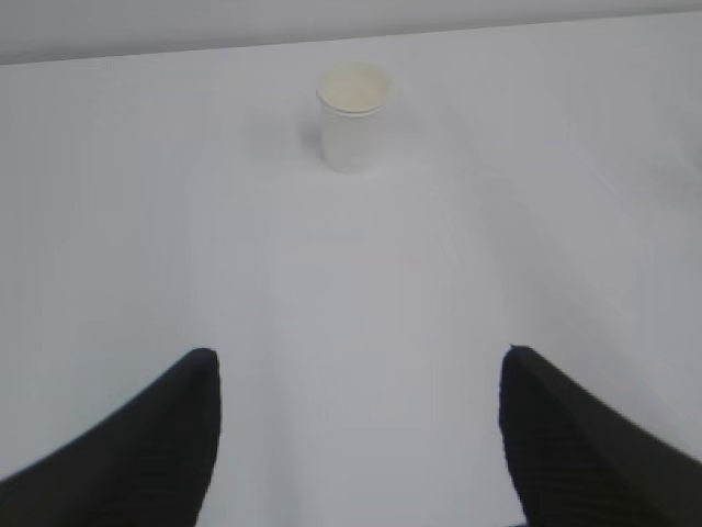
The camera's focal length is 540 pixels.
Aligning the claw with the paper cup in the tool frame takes 0.2 centimetres left and 2.8 centimetres up.
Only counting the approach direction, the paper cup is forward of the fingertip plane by 42.6 centimetres.
